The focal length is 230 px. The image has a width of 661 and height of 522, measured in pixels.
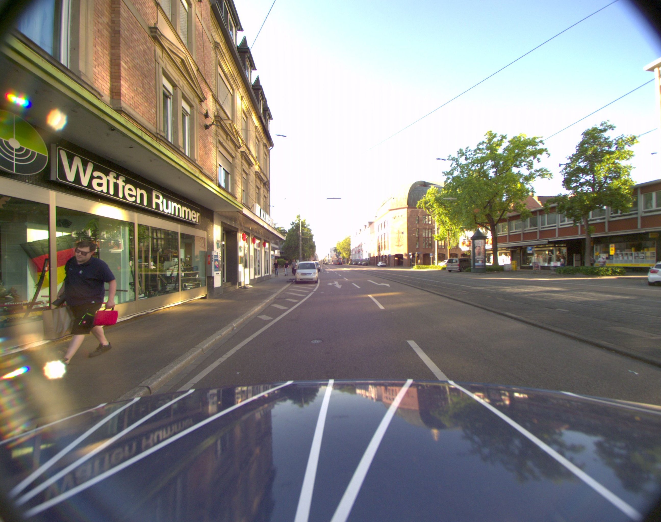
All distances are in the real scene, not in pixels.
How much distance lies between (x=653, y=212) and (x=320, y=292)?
30486 millimetres

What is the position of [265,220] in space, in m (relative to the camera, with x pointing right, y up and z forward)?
(-4.51, 2.93, 15.82)

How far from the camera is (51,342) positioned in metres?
3.27

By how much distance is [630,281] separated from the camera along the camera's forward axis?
16.7 m

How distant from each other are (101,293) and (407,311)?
7140mm

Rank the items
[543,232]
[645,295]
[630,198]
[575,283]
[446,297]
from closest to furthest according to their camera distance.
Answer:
[446,297]
[645,295]
[575,283]
[630,198]
[543,232]

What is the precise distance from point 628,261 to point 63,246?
3943 cm

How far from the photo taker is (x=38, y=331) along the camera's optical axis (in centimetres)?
317

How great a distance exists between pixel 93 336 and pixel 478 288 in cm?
1413

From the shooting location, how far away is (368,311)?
7476 millimetres

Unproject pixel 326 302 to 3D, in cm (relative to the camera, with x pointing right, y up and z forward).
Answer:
(-23, -158, 942)

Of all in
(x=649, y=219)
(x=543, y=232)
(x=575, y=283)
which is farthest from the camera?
(x=543, y=232)

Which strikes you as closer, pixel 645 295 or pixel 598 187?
pixel 645 295

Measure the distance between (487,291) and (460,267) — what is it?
22.2 m

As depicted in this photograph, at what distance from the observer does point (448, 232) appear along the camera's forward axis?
4221 centimetres

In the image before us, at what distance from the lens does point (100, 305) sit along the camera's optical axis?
3381mm

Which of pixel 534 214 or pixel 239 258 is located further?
pixel 534 214

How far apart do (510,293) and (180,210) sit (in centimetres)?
1330

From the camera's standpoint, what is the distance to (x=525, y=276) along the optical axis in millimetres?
23344

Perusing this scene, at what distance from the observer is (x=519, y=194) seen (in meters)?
25.4

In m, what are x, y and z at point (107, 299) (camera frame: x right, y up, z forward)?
(-3.35, -0.54, 3.47)

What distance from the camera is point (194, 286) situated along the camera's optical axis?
8978mm

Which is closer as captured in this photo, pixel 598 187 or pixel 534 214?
pixel 598 187
